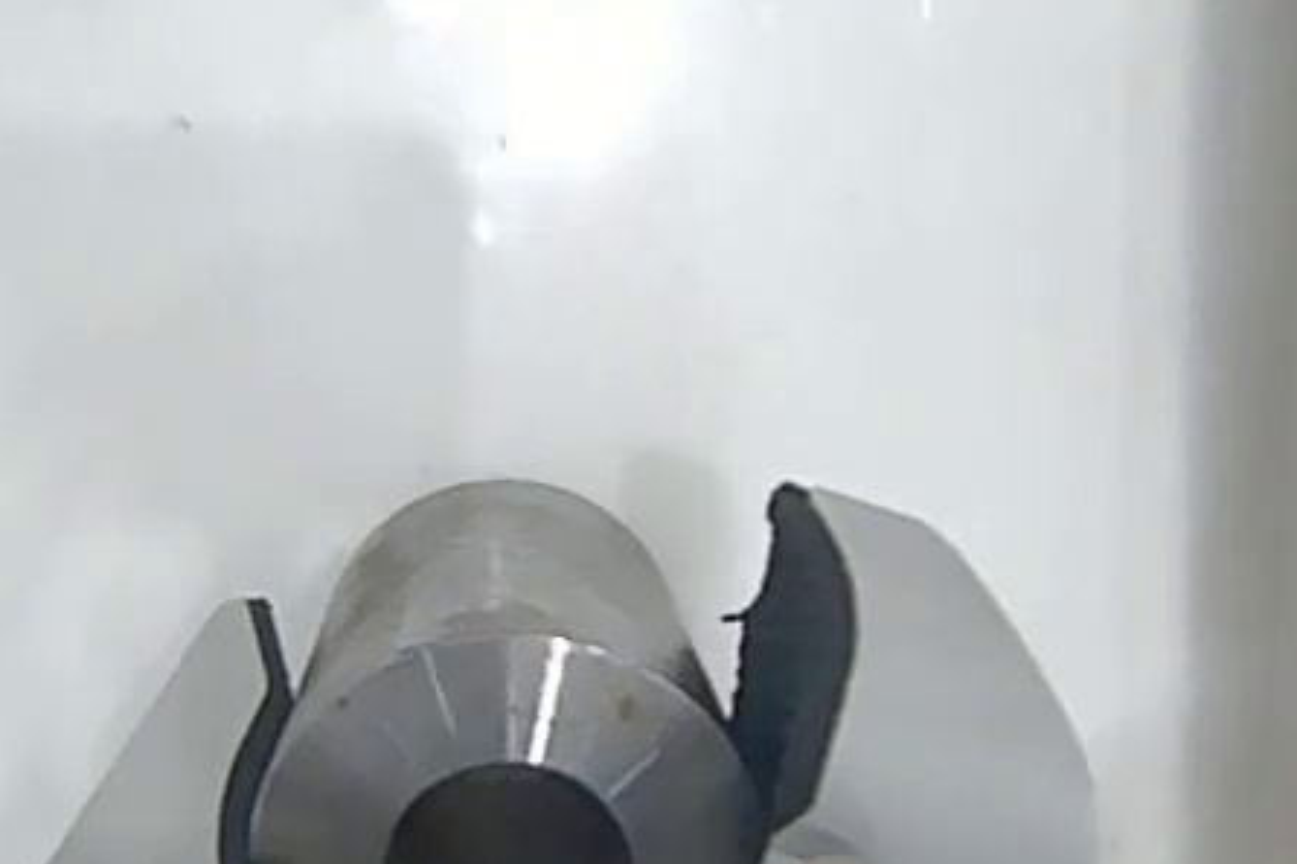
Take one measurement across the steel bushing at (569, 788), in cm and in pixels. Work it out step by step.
Physical size: about 3.5 cm
Edge pixels: (260, 788), (748, 788)
Size in pixels = 748 - 260 = 488 px
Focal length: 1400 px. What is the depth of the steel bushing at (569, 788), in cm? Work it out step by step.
Depth = focal length * physical size / size in pixels = 1400 * 3.5 / 488 = 10.0 cm
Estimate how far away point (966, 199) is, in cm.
13.7
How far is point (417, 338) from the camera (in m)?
0.14
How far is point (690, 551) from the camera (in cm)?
14.9
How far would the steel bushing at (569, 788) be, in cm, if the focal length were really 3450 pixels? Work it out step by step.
Depth = focal length * physical size / size in pixels = 3450 * 3.5 / 488 = 24.7 cm
